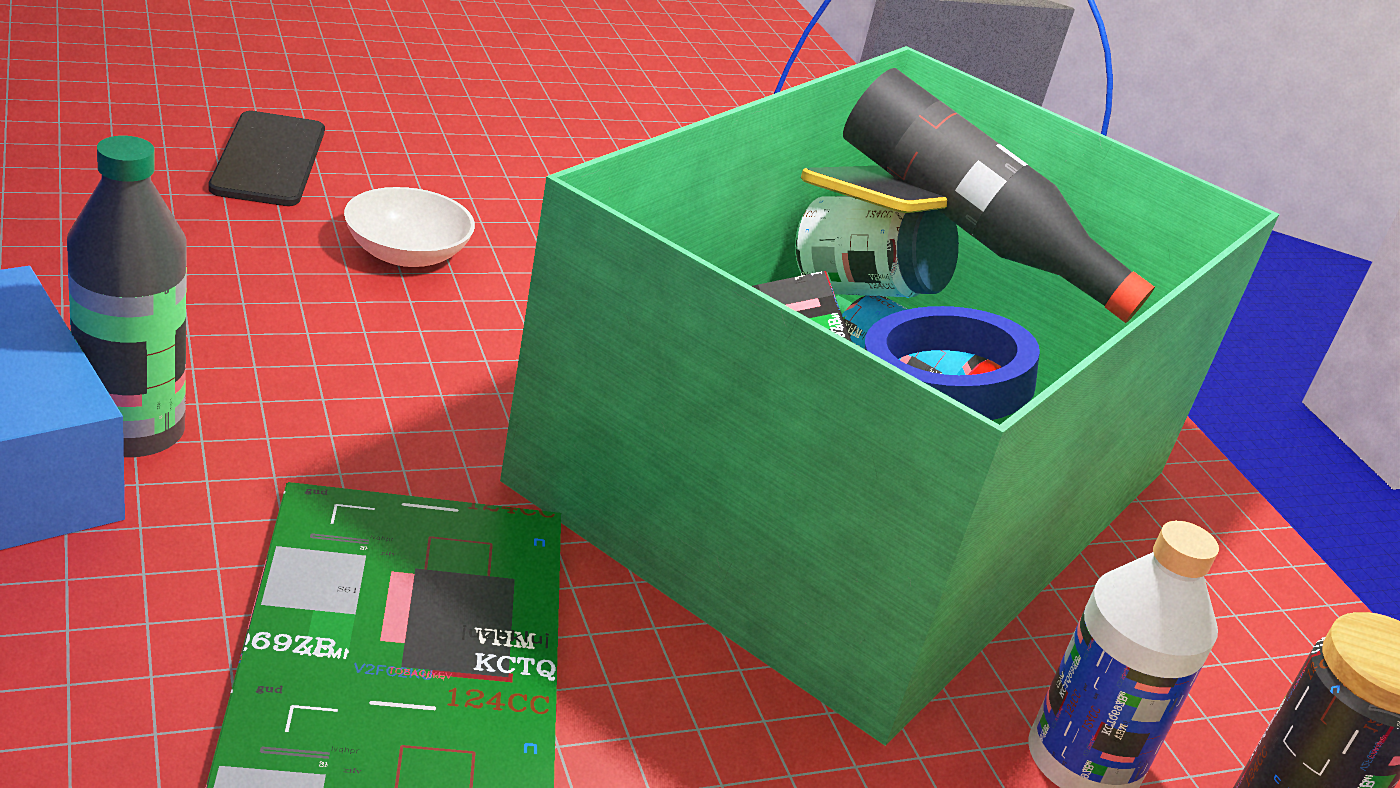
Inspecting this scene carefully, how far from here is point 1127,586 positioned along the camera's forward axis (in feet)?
2.63

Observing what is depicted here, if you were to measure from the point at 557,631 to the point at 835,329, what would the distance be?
0.817 feet

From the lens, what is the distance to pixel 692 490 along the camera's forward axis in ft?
2.89

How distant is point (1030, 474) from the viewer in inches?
32.31

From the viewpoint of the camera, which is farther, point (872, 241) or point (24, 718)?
point (872, 241)

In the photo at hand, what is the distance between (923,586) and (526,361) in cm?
28.3

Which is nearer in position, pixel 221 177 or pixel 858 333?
pixel 858 333

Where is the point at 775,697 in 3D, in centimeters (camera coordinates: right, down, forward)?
(4.3, 17.3, 87.2)

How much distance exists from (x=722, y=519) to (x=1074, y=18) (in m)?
3.16

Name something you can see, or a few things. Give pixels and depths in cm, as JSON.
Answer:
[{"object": "jar", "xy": [876, 248], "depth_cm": 106.3}, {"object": "bottle", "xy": [1129, 665], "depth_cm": 80.0}]

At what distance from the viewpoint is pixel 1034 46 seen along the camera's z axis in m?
3.75

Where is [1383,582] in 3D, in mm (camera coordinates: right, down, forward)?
(1191, 328, 2667)

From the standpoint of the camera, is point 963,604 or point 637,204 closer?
point 963,604

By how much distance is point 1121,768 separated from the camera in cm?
83.8

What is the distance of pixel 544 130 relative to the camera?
1.42 metres

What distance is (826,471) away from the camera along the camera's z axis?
813 millimetres

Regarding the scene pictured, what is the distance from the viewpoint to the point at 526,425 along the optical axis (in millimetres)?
949

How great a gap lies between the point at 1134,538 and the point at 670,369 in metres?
0.40
